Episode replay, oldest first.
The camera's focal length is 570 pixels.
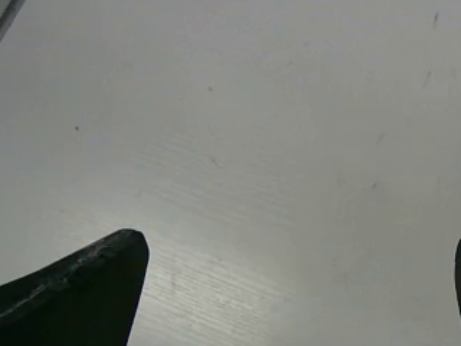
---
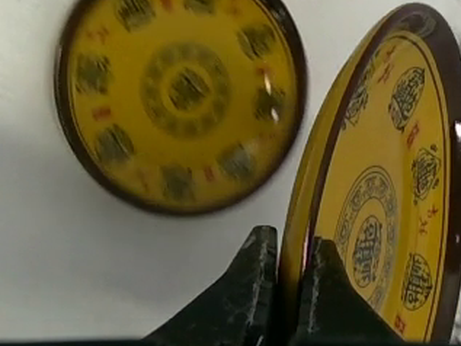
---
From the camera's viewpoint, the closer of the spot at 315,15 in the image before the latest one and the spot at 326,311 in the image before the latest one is the spot at 326,311 in the image before the latest one.
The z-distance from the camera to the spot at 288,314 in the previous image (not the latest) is 382 millimeters.
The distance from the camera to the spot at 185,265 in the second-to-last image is 391 millimeters.
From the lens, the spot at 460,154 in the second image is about 219 millimeters away.
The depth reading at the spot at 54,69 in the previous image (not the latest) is 432 millimeters.
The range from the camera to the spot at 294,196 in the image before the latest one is 406 millimeters.
